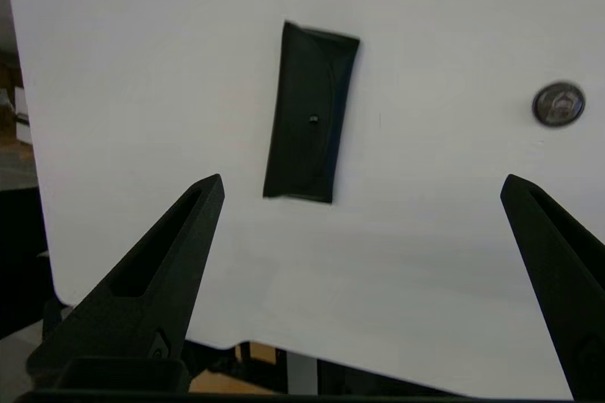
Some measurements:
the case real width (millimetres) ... 67
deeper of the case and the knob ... case
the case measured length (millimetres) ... 166
